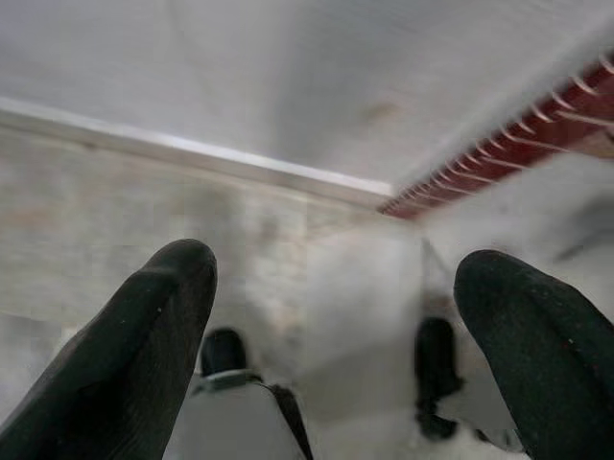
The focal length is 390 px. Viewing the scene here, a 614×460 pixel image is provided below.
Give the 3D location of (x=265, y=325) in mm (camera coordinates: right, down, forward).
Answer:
(-79, 155, 652)

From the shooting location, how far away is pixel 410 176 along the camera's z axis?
1.753 feet

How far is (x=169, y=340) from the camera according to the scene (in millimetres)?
71

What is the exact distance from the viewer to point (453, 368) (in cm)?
66.2

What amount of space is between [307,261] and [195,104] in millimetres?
332

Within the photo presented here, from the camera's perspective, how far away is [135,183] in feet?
2.131

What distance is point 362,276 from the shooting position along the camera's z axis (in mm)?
684

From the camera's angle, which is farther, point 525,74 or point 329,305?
point 329,305

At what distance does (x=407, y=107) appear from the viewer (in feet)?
1.161

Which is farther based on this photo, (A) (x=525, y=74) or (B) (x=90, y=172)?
(B) (x=90, y=172)

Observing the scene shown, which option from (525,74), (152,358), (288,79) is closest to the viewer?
(152,358)

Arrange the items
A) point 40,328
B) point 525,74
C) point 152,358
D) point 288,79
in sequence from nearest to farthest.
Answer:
point 152,358 → point 525,74 → point 288,79 → point 40,328

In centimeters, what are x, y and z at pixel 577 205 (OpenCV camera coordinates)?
(53.6, -5.5, 79.2)

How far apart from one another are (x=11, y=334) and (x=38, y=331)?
3.7cm

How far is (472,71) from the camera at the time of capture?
11.17 inches

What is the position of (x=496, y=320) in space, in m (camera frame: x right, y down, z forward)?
(0.040, 0.019, 0.085)

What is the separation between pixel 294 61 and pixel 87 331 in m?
0.298

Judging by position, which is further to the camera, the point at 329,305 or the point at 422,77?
the point at 329,305

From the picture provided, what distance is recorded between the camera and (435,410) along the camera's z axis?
2.083 feet

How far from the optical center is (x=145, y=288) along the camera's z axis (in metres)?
0.070

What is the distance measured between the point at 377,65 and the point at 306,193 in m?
0.396

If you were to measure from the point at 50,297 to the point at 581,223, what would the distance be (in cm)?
97.9

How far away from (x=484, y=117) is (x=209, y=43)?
24.1cm
